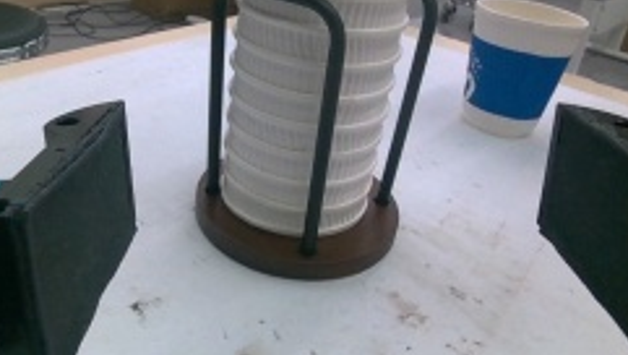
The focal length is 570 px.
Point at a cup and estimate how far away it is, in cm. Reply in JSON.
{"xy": [527, 37], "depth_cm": 39.1}
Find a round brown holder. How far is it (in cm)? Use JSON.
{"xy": [308, 257], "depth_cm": 25.9}
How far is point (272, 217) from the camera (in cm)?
26.7
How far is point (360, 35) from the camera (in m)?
0.227
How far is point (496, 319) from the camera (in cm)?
25.3
